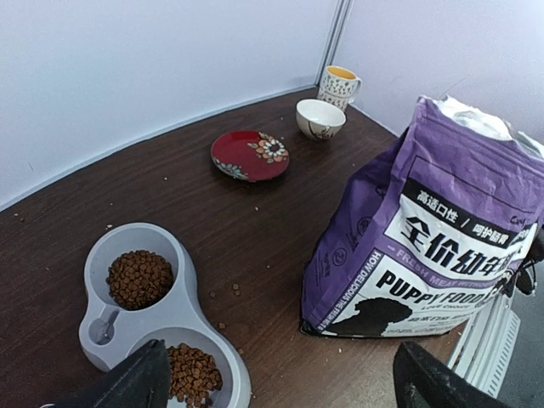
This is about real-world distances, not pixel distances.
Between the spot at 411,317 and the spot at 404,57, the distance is 72.0 centimeters.
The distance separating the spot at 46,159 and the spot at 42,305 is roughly 29.2 centimeters.
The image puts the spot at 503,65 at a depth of 49.5 centimeters.
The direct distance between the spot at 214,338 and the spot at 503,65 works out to 83.0 centimeters.
